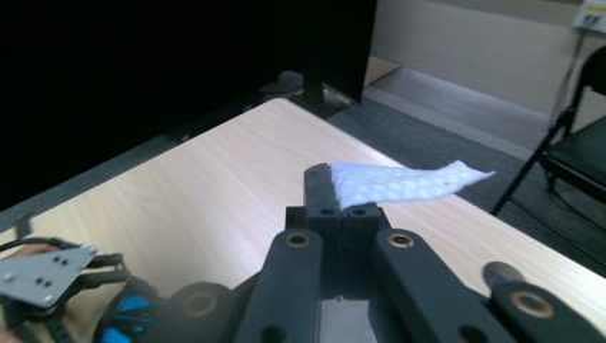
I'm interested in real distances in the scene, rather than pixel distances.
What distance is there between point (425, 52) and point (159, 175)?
155.4 cm

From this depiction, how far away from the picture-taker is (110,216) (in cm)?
49.2

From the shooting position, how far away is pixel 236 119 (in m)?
0.67

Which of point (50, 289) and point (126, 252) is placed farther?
point (126, 252)

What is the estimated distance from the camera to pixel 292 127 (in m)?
0.63

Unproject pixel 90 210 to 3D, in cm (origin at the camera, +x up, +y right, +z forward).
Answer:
(-6.5, -34.7, 50.6)

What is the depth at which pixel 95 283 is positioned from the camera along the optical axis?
13.60 inches

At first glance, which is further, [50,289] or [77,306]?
[77,306]

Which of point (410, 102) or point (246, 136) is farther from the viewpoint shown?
point (410, 102)

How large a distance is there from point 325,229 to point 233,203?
1.422ft

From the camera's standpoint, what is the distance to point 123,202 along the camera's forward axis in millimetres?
515

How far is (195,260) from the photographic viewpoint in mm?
424

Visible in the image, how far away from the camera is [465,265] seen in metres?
0.39

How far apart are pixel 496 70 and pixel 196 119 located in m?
1.38

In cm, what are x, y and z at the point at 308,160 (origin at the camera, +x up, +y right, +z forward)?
(1.8, 1.0, 55.6)

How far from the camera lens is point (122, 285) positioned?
406 mm

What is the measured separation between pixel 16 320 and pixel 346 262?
14.39 inches

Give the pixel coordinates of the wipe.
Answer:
[399,183]
